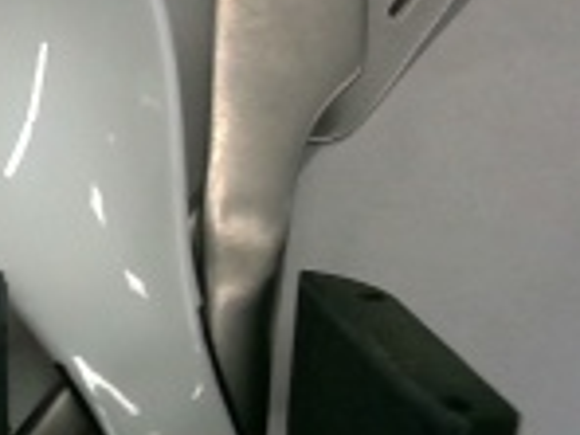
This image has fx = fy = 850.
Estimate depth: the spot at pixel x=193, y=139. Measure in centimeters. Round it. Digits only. 11
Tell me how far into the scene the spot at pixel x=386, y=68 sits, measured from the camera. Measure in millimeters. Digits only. 135
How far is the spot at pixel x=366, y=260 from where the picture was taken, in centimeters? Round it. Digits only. 13
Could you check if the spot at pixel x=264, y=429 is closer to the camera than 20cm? yes
